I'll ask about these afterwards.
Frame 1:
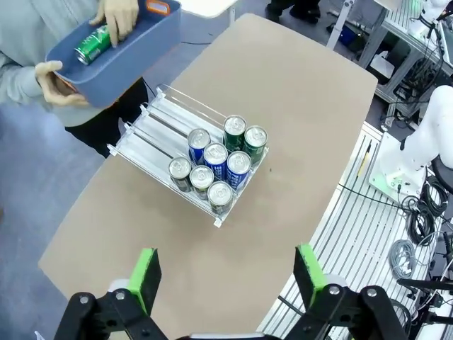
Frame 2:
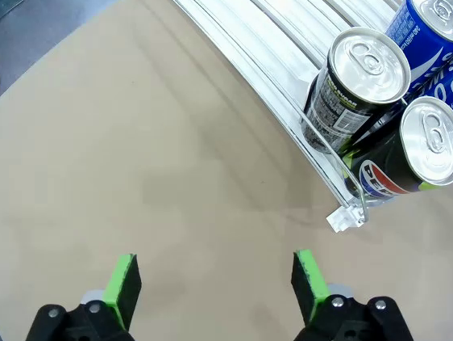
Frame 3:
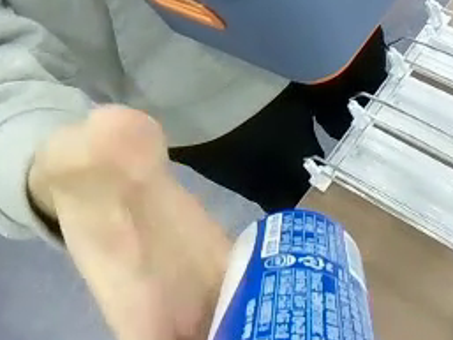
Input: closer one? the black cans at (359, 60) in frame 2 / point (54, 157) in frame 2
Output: black cans at (359, 60) in frame 2
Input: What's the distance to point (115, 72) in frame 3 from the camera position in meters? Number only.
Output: 0.593
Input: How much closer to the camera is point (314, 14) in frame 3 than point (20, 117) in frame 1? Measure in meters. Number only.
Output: 1.377
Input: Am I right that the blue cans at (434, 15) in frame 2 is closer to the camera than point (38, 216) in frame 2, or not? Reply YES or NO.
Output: YES
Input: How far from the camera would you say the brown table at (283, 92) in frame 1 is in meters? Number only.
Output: 0.768
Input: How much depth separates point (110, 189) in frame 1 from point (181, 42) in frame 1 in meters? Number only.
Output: 1.386
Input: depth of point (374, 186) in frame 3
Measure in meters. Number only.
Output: 0.616
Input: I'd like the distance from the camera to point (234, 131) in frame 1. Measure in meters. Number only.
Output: 0.561
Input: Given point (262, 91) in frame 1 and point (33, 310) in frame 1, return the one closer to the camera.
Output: point (262, 91) in frame 1
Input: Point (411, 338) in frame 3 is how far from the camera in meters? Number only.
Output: 0.539
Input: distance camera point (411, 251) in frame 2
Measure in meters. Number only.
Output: 0.240
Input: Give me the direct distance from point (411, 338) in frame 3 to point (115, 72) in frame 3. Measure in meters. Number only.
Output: 0.368
